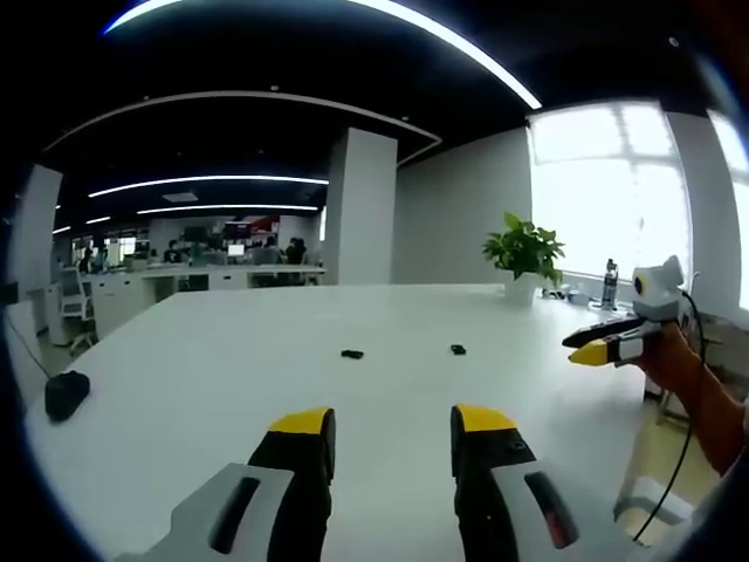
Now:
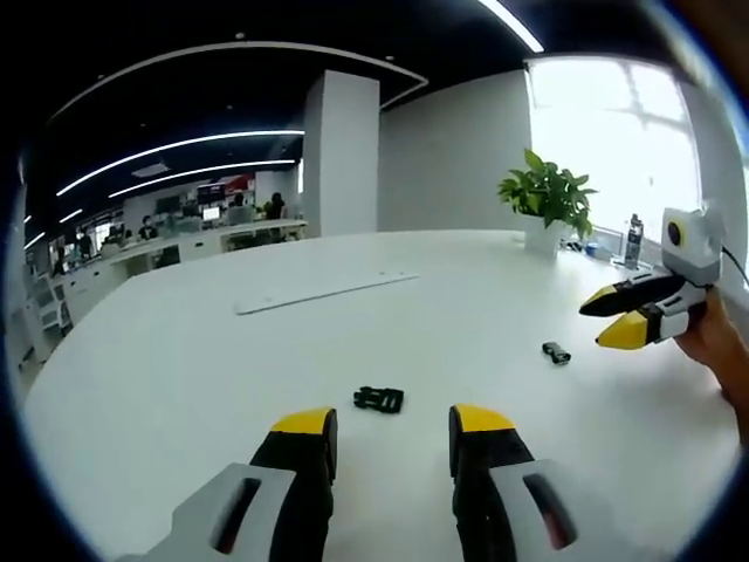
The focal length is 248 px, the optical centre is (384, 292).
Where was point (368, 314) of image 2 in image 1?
[358, 328]
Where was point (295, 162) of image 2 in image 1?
[318, 209]
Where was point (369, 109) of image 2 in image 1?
[387, 166]
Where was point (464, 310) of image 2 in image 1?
[415, 331]
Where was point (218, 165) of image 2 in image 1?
[245, 204]
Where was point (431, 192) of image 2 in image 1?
[441, 247]
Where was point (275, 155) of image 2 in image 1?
[299, 201]
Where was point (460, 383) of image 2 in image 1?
[393, 354]
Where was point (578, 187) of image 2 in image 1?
[548, 242]
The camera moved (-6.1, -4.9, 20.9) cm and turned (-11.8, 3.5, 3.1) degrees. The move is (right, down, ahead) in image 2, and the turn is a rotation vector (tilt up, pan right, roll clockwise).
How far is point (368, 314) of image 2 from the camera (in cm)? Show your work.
Same point in image 1: (358, 328)
Lens distortion: small
Corrected for the turn = (358, 328) rotated by (11.8, -3.5, -3.1) degrees = (343, 279)
Shift in y = 279 - 314 = -35 px
Pixels from centre = 279 - 292 = -13 px
Depth = (focal length * move down - pixels from centre * move ahead) / shift = (248 * (-4.9) - (-13) * 20.9) / (-35) = (-1215.2 - (-271.7)) / (-35) = -943.5 / (-35) = 27.0 cm
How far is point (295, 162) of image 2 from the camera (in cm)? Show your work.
Same point in image 1: (318, 209)
Lens distortion: too large to triangulate
Estimated depth ~ 463.0 cm
